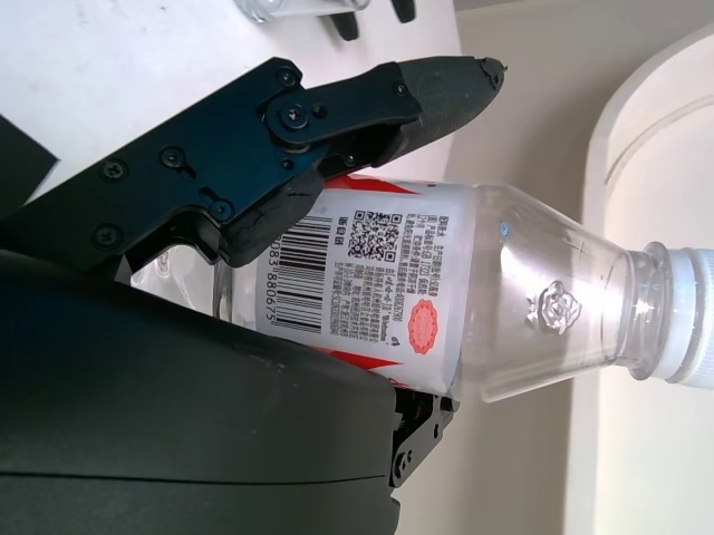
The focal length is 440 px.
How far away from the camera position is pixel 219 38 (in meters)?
0.30

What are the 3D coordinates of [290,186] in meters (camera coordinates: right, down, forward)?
(-0.014, -0.015, 0.081)

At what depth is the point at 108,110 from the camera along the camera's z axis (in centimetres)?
23.1

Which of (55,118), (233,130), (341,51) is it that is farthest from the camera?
(341,51)

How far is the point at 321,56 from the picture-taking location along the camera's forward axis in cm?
41.6

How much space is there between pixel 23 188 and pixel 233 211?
0.600ft

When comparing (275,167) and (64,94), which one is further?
(64,94)

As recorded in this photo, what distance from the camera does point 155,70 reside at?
0.834ft

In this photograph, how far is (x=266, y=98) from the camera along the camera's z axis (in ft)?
0.27

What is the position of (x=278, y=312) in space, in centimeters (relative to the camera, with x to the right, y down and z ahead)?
(-2.0, 1.0, 10.1)

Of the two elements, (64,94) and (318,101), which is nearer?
(318,101)

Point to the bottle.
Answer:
(447, 290)

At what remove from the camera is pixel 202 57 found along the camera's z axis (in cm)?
28.5

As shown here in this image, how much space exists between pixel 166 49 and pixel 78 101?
69 millimetres

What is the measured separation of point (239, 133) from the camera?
78 millimetres

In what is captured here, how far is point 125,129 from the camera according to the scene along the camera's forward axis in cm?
24.1
